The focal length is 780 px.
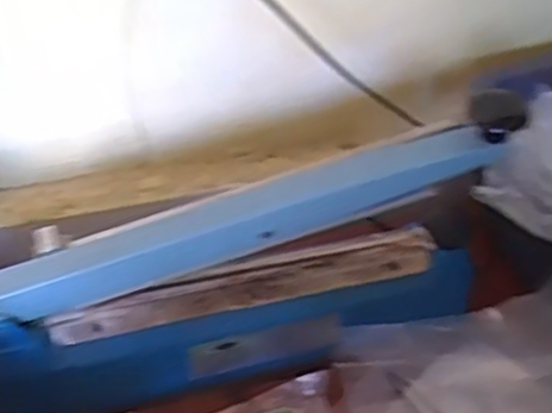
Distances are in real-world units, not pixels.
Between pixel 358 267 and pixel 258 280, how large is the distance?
0.09 metres

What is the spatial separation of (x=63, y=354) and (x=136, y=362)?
2.09 inches

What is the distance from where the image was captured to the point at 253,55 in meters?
0.71

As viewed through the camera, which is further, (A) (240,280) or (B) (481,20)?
(B) (481,20)

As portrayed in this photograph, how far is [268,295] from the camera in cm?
59.3

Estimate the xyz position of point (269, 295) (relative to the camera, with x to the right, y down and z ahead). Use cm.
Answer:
(-0.5, 6.9, 59.4)

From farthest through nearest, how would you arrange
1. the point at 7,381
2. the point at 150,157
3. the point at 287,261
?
1. the point at 150,157
2. the point at 287,261
3. the point at 7,381

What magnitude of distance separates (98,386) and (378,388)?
0.22 meters

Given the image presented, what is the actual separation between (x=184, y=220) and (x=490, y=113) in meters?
0.23

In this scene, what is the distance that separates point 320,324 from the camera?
2.037ft

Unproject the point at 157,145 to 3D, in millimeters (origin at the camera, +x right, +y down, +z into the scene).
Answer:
(-108, -55, 712)

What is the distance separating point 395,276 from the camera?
62.2cm

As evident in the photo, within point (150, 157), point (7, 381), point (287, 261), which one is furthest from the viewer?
point (150, 157)

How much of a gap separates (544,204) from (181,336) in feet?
0.97

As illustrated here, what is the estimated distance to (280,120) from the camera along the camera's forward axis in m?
0.75

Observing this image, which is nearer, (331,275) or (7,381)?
(7,381)

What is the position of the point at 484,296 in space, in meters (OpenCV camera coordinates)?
(0.194, 0.084, 0.720)

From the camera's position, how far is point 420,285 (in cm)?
63.2

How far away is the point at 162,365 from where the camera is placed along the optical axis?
0.57 metres

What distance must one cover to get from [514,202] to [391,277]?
0.11m

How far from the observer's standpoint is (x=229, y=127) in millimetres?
741

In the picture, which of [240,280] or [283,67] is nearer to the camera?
[240,280]

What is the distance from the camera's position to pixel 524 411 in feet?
1.94
